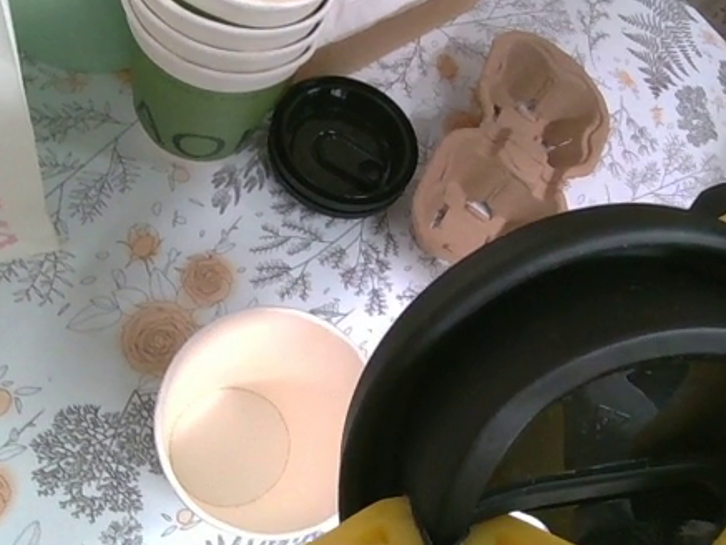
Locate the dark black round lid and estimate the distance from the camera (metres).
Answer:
[559,303], 0.083 metres

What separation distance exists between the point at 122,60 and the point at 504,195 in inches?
9.79

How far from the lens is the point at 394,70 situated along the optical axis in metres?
0.47

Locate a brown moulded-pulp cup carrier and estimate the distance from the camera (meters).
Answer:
[509, 143], 0.428 meters

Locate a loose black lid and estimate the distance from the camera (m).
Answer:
(341,143), 0.413 m

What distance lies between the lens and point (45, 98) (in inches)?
14.86

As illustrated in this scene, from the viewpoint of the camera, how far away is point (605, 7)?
0.59 meters

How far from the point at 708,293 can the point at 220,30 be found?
0.23 metres

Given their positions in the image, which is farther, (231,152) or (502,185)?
(502,185)

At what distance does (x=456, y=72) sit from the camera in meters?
0.49

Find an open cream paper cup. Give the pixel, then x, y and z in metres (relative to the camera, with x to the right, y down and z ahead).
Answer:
[261,419], at (-0.054, 0.080, 0.354)

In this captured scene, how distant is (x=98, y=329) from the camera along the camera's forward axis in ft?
1.13

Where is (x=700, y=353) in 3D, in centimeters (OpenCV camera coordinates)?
(4.2, 1.0, 7.6)

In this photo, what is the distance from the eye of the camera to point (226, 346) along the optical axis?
0.28m

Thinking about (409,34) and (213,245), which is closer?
(213,245)

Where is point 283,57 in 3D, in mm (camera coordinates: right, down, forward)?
(-34, -95, 294)

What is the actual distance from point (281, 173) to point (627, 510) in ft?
1.05

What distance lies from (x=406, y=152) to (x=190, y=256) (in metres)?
0.14

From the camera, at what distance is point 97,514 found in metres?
0.31

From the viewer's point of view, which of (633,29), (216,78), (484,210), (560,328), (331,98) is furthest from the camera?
(633,29)

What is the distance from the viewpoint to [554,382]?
0.07 m
